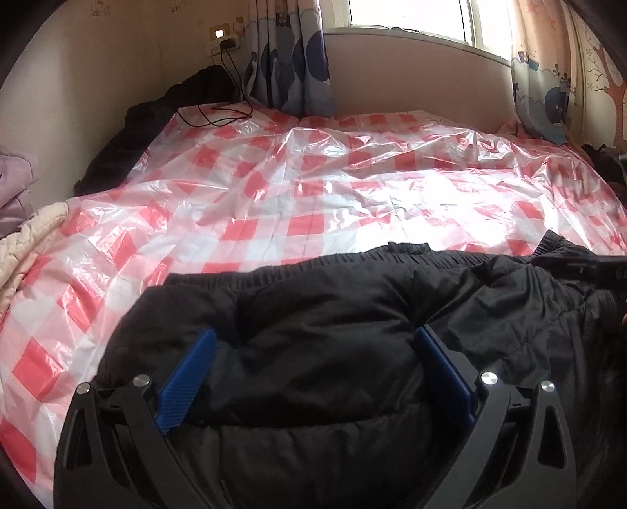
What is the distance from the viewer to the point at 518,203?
361 millimetres

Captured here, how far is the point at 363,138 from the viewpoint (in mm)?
581

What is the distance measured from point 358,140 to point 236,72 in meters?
0.54

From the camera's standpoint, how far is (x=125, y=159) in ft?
1.32

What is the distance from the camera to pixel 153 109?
44.6 centimetres

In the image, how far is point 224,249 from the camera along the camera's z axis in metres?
0.33

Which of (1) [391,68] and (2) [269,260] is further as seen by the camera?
(1) [391,68]

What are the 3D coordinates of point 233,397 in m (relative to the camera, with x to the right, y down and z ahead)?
(-0.040, 0.066, 0.103)

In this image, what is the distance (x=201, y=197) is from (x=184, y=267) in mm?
185

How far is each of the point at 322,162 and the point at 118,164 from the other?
0.48m

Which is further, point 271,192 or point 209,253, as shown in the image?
point 271,192

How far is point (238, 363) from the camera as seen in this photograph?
12.4cm

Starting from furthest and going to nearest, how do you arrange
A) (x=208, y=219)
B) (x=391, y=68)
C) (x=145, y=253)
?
(x=391, y=68) > (x=208, y=219) > (x=145, y=253)

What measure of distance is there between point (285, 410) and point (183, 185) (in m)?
0.47

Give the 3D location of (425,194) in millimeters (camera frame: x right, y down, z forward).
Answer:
(206, -131, 406)

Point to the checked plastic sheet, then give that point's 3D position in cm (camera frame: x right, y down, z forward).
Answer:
(314, 188), at (-0.1, -14.2, 44.0)

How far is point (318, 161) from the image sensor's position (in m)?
0.50

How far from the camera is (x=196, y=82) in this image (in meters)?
0.59
